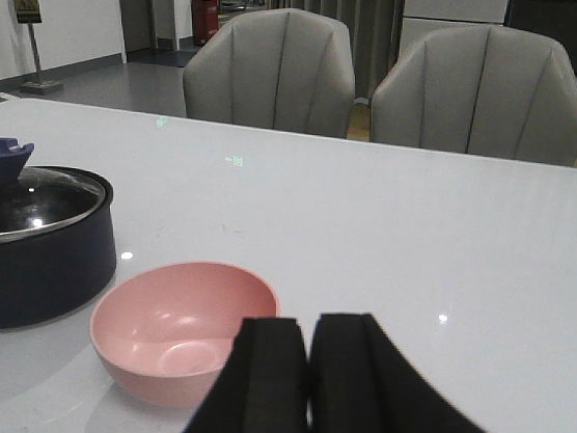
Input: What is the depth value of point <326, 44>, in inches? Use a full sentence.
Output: The depth of point <326, 44> is 52.2 inches.
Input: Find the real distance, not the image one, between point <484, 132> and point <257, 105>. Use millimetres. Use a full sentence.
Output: The distance separating point <484, 132> and point <257, 105> is roughly 606 millimetres.
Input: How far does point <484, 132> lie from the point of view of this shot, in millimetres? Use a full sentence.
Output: Point <484, 132> is at a depth of 1234 millimetres.
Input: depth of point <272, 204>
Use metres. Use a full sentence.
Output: The z-distance from the camera to point <272, 204> is 0.676 metres.
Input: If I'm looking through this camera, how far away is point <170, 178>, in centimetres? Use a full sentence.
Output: In camera coordinates, point <170, 178> has a depth of 74.6 centimetres.
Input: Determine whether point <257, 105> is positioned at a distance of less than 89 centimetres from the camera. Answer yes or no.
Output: no
